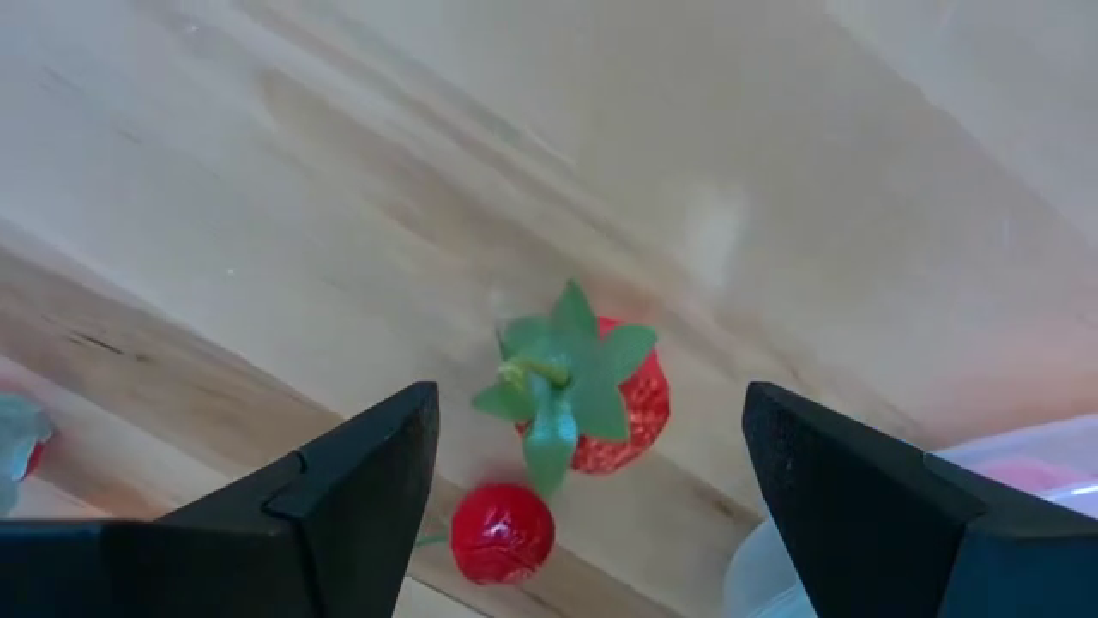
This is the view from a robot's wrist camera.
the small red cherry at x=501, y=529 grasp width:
25 mm
